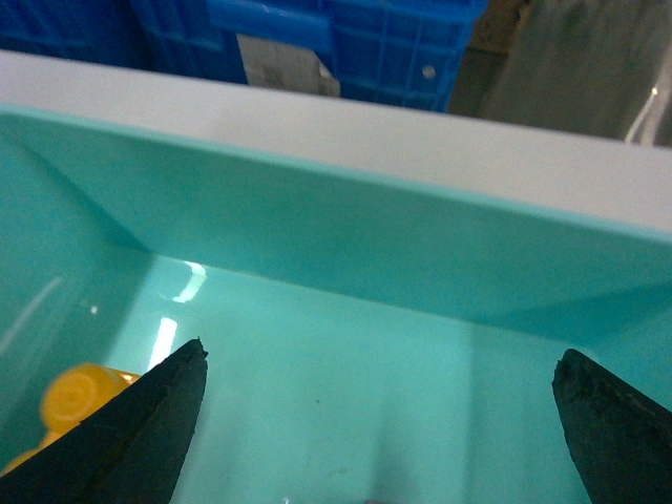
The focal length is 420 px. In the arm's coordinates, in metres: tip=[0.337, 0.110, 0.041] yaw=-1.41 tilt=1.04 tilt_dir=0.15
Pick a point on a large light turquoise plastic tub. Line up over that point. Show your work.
Large light turquoise plastic tub: pixel (385, 322)
Where the gripper would land: (358, 431)
Gap right in the picture ≈ 0.016 m
Gap up in the picture ≈ 0.058 m
Picture right, in the arm's axes = (cos(yaw), sin(yaw)) = (cos(-1.41), sin(-1.41)) = (0.160, -0.987)
Picture up, in the arm's axes = (-sin(yaw), cos(yaw)) = (0.987, 0.160)
Move = gap right × picture right + gap up × picture up = 0.016 × (0.160, -0.987) + 0.058 × (0.987, 0.160) = (0.060, -0.007) m
Target = tip + move = (0.337, 0.110) + (0.060, -0.007) = (0.397, 0.103) m
Distance to move = √(0.060² + (-0.007)²) = 0.060 m
Already lined up (within 0.02 m)? 0.060 ≥ 0.02, so no
